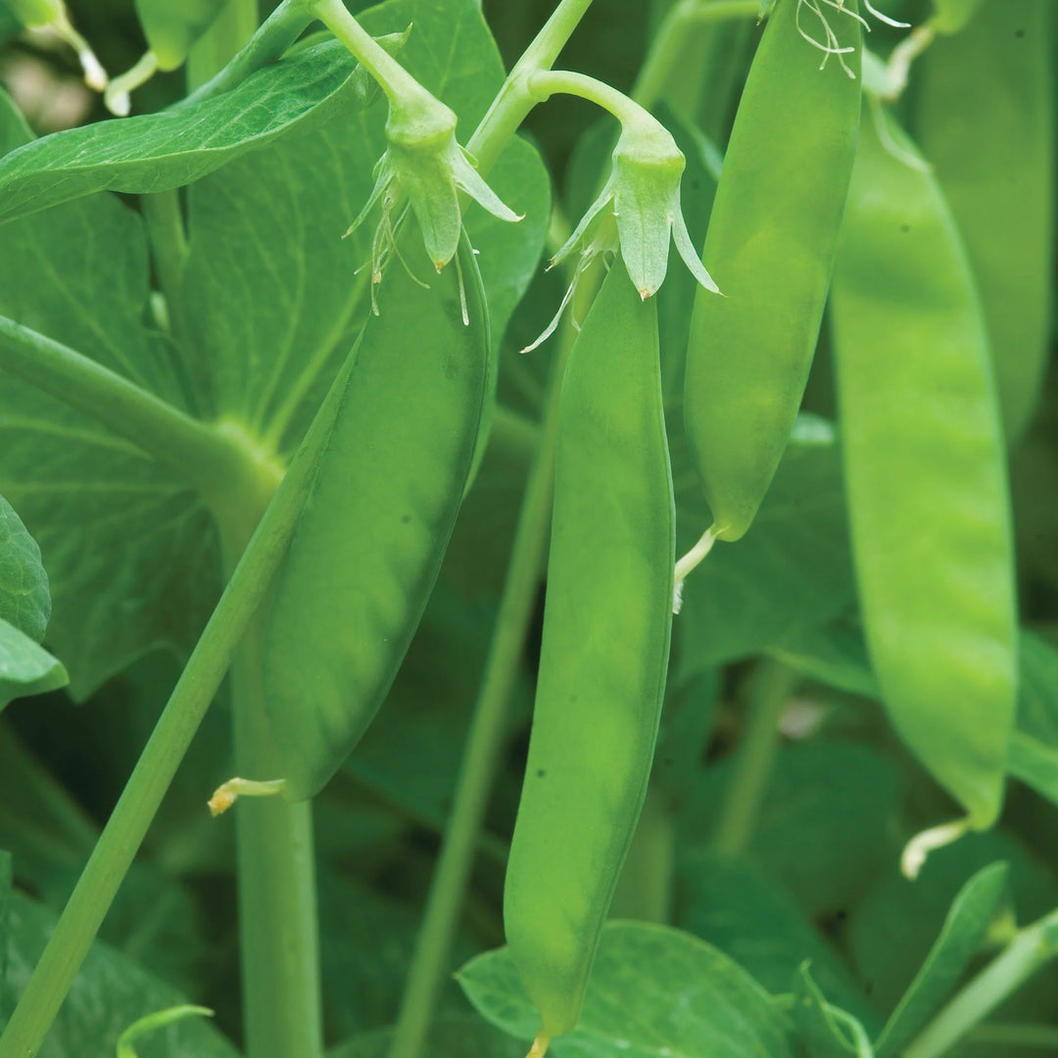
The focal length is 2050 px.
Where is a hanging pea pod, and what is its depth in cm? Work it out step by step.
Position in the image: (926, 480)
Endpoints: (878, 110), (963, 830)
Size in the image = sqrt((963 - 878)^2 + (830 - 110)^2) = 725 px
Actual size ≈ 8.3 cm
Distance from the camera = focal length * actual size / size in the image = 2050 * 8.3 / 725 = 23.5 cm
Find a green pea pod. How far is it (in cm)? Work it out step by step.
Position in the image: (593, 650)
Endpoints: (542, 1050), (618, 257)
Size in the image = sqrt((618 - 542)^2 + (1050 - 257)^2) = 797 px
Actual size ≈ 6.9 cm
Distance from the camera = focal length * actual size / size in the image = 2050 * 6.9 / 797 = 17.7 cm
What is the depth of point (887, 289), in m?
0.24
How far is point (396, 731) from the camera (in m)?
0.30
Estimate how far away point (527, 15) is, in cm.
31.5
